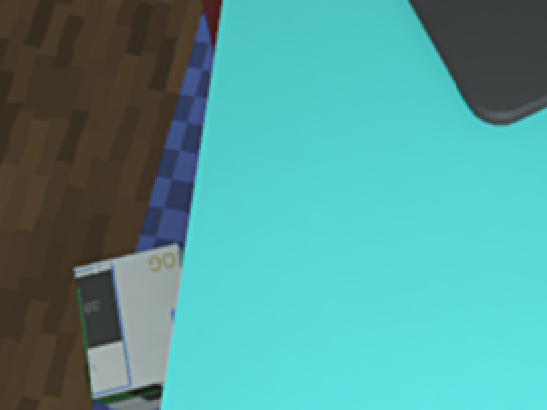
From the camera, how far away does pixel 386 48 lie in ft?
1.052

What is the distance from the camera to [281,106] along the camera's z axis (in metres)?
0.320

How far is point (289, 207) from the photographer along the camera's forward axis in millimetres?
310

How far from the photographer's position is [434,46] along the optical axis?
12.41 inches

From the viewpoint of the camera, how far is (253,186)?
31.4cm
